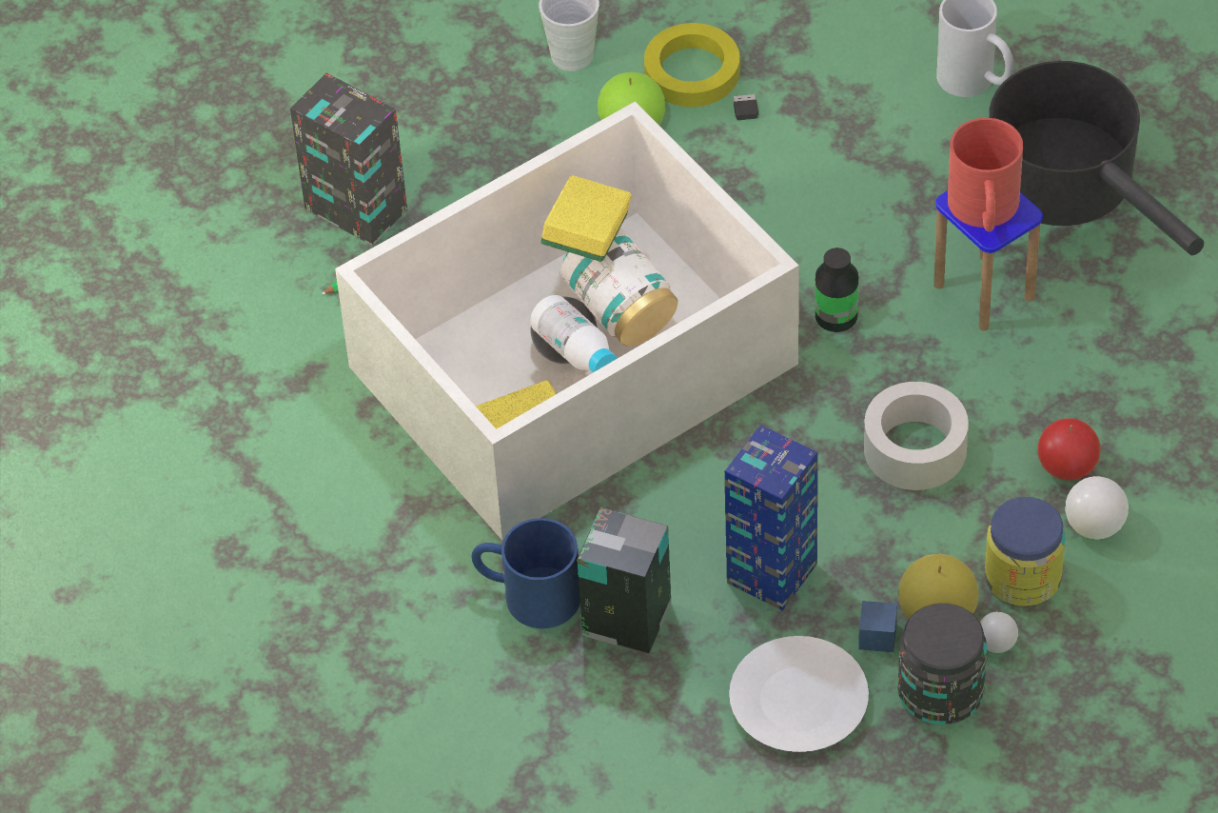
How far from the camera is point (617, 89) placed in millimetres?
4546

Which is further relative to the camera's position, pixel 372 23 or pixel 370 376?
pixel 372 23

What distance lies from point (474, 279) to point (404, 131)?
0.28m

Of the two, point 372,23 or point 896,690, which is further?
point 372,23

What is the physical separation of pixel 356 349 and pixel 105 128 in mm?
500

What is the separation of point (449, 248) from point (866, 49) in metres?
0.63

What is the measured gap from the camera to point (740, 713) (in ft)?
13.38

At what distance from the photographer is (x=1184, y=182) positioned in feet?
14.83

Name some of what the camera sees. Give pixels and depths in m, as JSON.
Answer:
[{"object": "mug", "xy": [969, 48], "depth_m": 4.549}, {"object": "box", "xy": [624, 580], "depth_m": 4.052}]

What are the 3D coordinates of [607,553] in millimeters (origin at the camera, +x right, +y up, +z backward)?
(-1, -151, -4055)

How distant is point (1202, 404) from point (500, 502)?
783mm

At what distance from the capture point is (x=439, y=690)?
162.47 inches

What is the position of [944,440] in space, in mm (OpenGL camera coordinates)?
(361, -36, -4245)

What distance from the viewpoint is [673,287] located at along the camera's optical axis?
4.45 metres

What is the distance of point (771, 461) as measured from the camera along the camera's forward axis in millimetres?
4048

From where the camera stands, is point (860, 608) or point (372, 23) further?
point (372, 23)

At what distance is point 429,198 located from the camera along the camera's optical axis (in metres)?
4.55

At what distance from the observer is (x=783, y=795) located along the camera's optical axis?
4.03 meters
